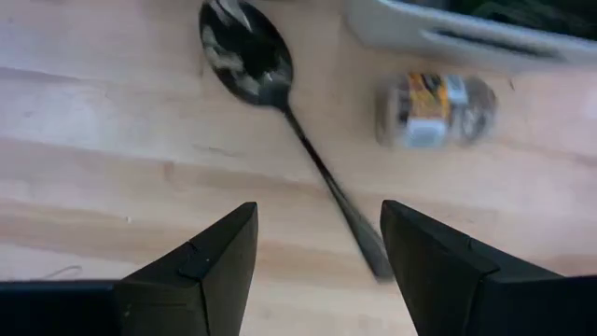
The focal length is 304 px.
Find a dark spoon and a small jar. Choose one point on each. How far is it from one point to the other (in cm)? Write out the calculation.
Dark spoon: pixel (247, 56), depth ≈ 16.9 cm
Small jar: pixel (434, 107), depth ≈ 15.0 cm
Offset in the image plane ≈ 10.1 cm
Depth offset = 16.9 - 15.0 = 1.9 cm
Total distance = sqrt(offset in the image plane^2 + depth offset^2) = sqrt(10.1^2 + 1.9^2) = 10.3 cm
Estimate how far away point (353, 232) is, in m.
0.20
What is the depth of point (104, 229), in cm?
21.4
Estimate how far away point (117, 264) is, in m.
0.22
